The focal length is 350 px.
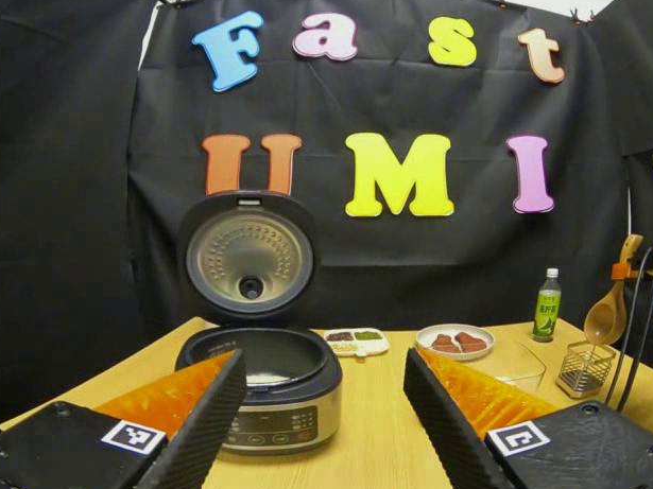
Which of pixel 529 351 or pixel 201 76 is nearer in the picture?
pixel 529 351

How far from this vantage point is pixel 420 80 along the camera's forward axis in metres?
0.95

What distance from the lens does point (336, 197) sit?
100.4cm

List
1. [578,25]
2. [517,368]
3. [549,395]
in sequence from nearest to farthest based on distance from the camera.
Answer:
[549,395]
[517,368]
[578,25]

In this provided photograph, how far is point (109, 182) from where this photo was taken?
899 millimetres

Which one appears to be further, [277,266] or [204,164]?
[204,164]

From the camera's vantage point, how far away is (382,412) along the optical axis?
19.78 inches

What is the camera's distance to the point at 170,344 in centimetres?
74.2

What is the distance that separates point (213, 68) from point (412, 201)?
0.84 m

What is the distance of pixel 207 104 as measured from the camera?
979 mm

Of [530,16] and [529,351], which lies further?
[530,16]

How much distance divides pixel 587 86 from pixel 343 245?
1126 mm

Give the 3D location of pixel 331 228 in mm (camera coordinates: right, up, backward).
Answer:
(16, 53, -1011)

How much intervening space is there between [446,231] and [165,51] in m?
1.22

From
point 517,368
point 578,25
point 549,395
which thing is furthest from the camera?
point 578,25

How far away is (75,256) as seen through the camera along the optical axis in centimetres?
80.0

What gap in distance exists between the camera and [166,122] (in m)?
0.97

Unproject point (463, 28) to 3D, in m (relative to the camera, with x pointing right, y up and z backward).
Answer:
(0.503, 0.889, -0.924)

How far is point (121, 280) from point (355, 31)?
124.3 cm

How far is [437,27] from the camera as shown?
92.7 centimetres

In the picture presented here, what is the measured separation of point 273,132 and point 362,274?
0.57 metres

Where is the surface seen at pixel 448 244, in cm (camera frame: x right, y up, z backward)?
(37.4, -0.5, -99.4)

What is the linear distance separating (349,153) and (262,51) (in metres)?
0.52
